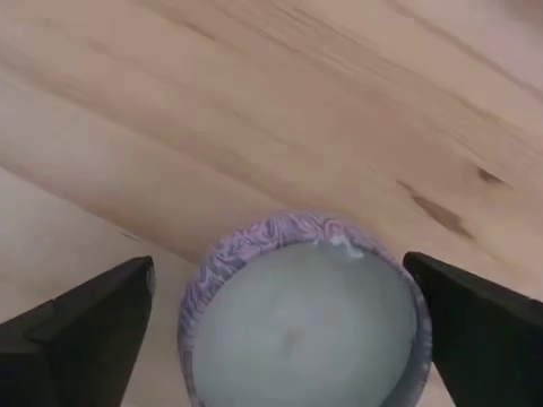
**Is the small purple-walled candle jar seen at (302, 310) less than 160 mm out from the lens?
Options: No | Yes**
Yes

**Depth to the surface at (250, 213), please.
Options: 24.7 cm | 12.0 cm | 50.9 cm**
12.0 cm

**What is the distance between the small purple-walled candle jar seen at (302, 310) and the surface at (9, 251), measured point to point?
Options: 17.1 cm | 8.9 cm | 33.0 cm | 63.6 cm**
8.9 cm

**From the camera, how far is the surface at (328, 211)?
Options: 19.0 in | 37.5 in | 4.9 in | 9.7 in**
4.9 in

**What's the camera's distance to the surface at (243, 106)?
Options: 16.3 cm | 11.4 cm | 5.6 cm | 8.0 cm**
11.4 cm

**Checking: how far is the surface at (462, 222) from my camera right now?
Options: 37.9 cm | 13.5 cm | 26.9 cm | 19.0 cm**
13.5 cm

